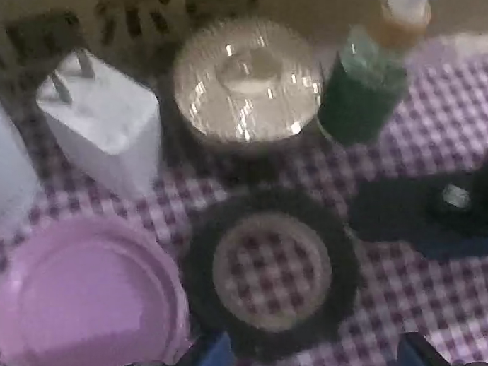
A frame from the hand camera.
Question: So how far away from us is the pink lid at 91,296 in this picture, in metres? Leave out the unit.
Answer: 0.19

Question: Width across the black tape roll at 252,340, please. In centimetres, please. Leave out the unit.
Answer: 7

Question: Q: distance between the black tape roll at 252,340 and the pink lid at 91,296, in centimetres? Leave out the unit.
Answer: 6

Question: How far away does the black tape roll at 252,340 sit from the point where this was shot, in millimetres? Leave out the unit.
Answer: 185

